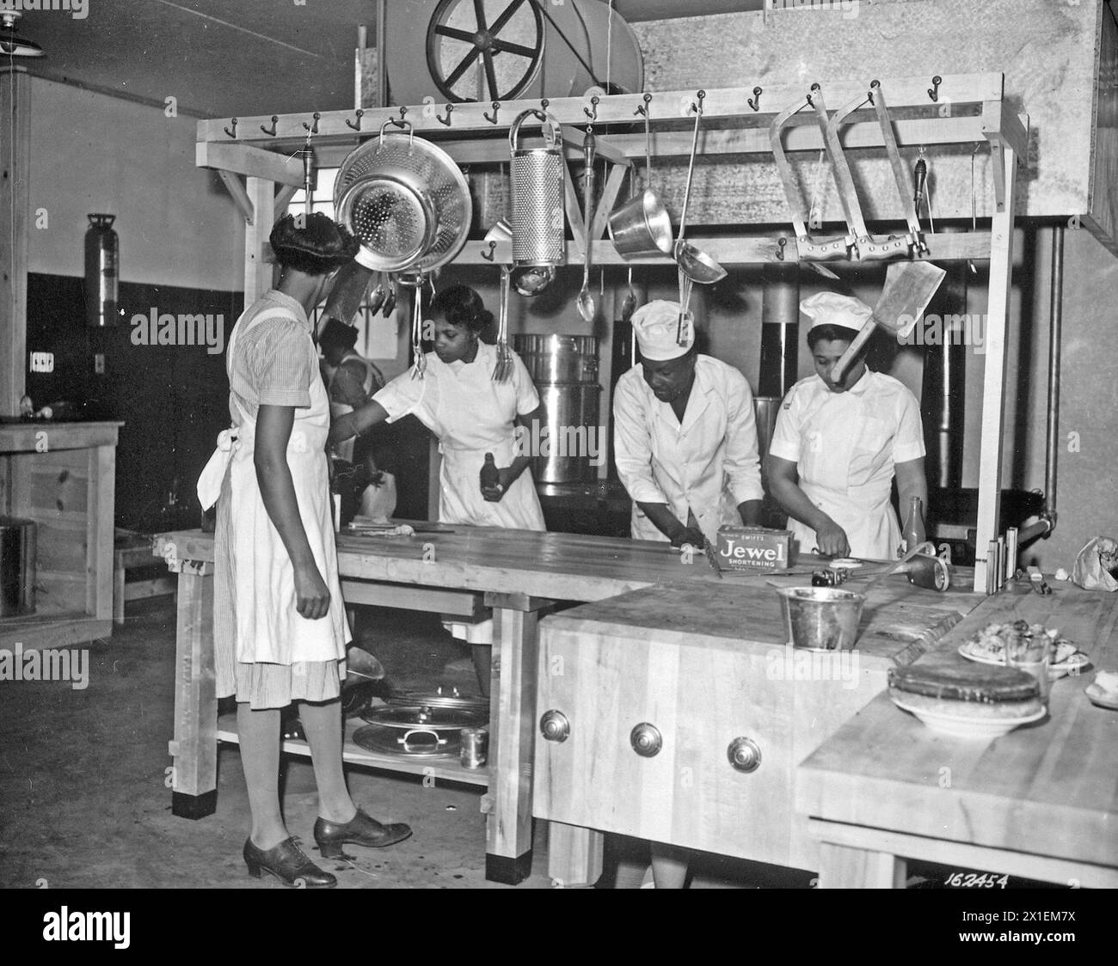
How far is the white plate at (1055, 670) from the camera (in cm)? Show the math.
Edges: (962, 657), (1091, 666)
True size ≈ 22.4 cm
Size in pixels = √((1091 − 962)² + (666 − 657)²) = 129 px
Focal length ≈ 1170 px
Depth = focal length × true size / size in pixels = 1170 × 22.4 / 129 = 203.2 cm
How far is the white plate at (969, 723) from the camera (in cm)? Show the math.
Edges: (893, 703), (1047, 709)
True size ≈ 21.8 cm
Size in pixels = √((1047 − 893)² + (709 − 703)²) = 154 px
Depth = focal length × true size / size in pixels = 1170 × 21.8 / 154 = 165.6 cm
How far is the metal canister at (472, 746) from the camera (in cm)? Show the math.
Edges: (473, 728), (473, 769)
True size ≈ 11.8 cm
Size in pixels = 769 − 728 = 41 px
Depth = focal length × true size / size in pixels = 1170 × 11.8 / 41 = 336.7 cm
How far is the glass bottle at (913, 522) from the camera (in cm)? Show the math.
Edges: (913, 497), (916, 553)
True size ≈ 15.3 cm
Size in pixels = √((916 − 913)² + (553 − 497)²) = 56 px
Depth = focal length × true size / size in pixels = 1170 × 15.3 / 56 = 319.7 cm
